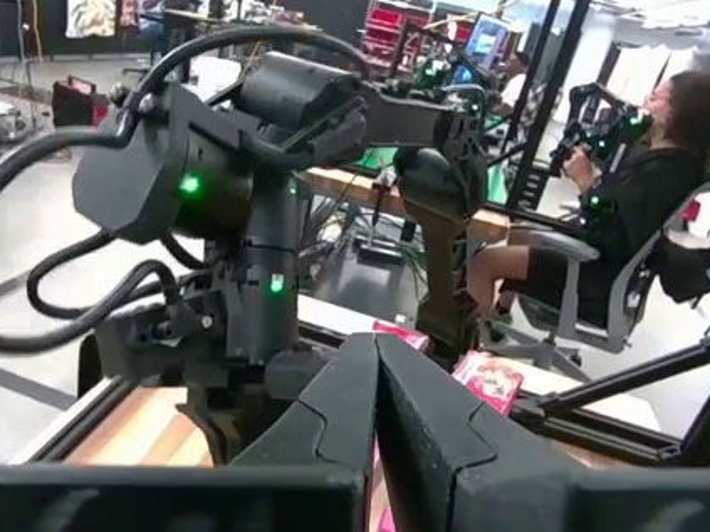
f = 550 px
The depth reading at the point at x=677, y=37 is 447 centimetres.
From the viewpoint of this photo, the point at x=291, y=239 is 31 centimetres away.
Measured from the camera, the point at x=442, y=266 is 63 centimetres away.
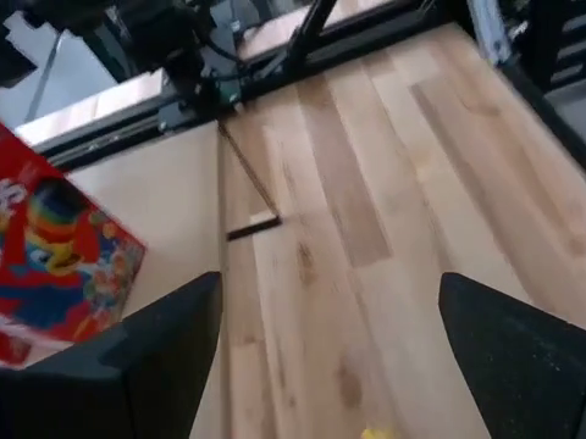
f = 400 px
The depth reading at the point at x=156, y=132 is 58 centimetres.
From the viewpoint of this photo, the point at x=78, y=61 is 313 centimetres away.
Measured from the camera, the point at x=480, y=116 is 42 centimetres away.
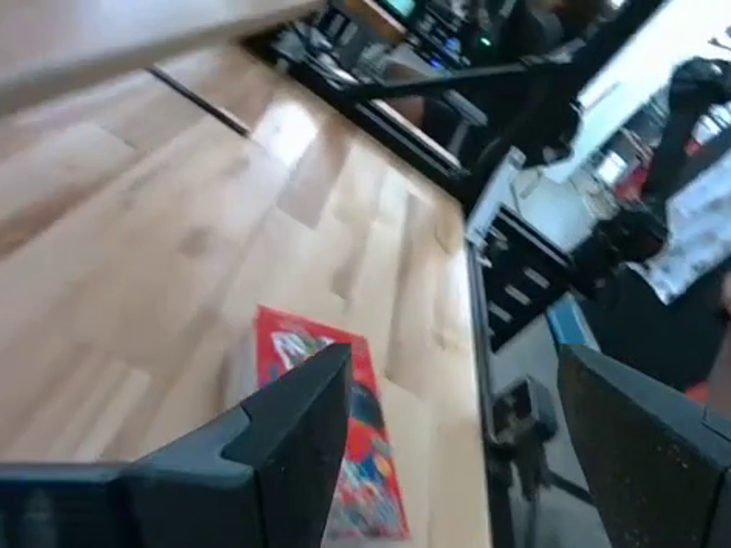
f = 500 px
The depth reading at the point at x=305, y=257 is 41 centimetres.
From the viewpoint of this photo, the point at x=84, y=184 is 33 centimetres away.
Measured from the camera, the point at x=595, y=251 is 75 centimetres away.
